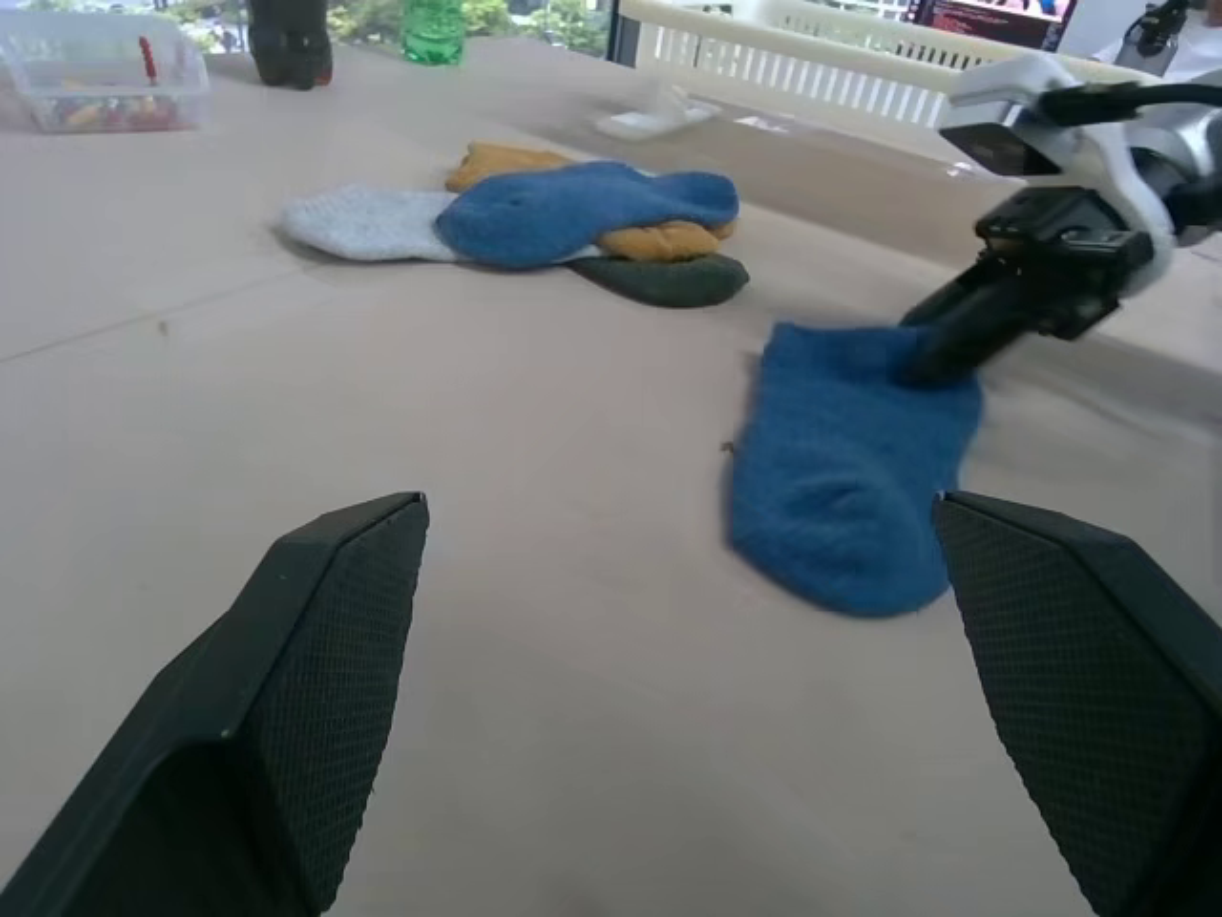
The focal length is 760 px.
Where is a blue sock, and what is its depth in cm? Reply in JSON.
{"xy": [846, 453], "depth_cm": 26.0}
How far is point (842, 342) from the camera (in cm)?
30.9
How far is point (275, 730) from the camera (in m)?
0.061
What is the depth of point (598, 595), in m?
0.201
